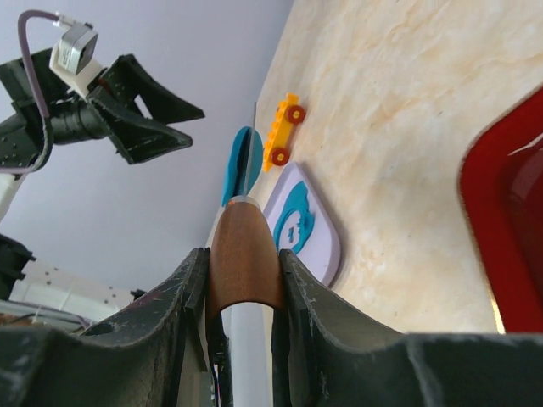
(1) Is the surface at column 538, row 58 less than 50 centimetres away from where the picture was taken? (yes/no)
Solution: yes
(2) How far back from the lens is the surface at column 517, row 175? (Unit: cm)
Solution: 19.7 centimetres
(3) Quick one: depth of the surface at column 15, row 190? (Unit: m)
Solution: 0.517 metres
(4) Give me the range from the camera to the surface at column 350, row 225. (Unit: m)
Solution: 0.334 metres
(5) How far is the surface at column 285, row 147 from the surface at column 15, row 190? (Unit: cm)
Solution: 40.3 centimetres
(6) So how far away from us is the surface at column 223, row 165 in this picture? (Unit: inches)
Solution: 37.2 inches
